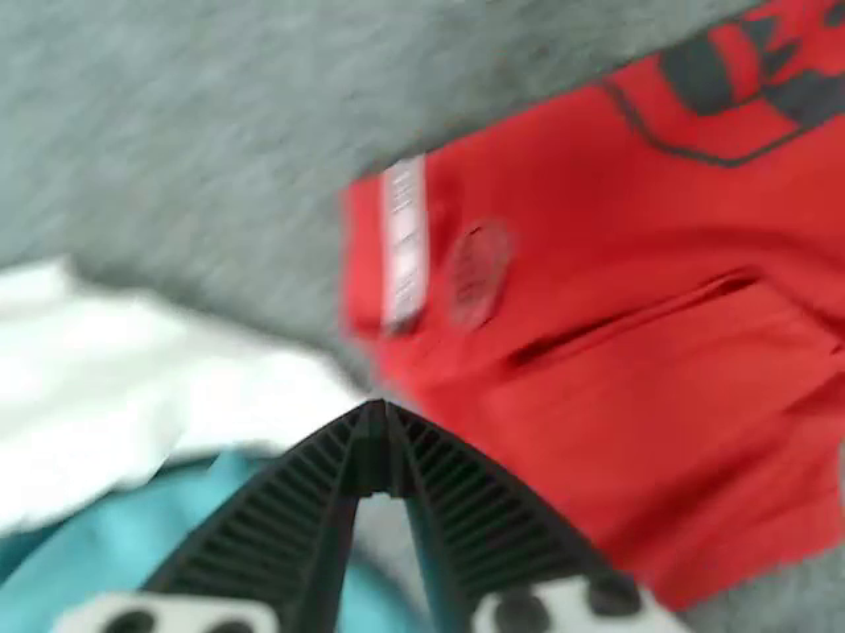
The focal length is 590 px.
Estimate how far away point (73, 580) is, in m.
0.189
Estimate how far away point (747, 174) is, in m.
0.206
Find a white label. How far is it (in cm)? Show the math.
Location: (403, 244)
Edges: (403, 160), (407, 330)
Apparent size = √((407 - 403)² + (330 - 160)²) = 170 px
Real size ≈ 5.7 cm
Depth = focal length × real size / apparent size = 590 × 5.7 / 170 = 19.8 cm
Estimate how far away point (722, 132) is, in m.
0.206
